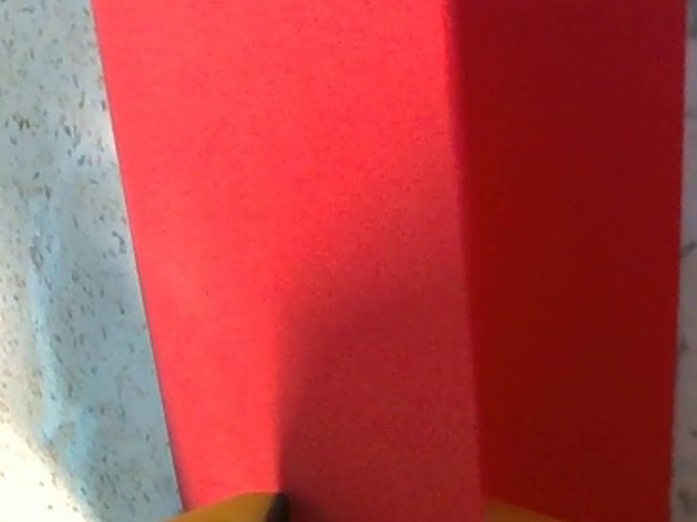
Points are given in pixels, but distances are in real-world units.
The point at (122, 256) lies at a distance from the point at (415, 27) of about 0.120 m.
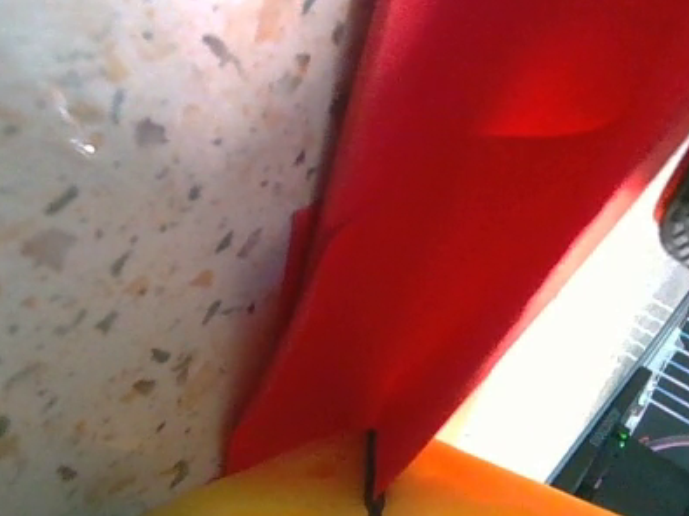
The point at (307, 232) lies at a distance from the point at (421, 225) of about 0.011 m.
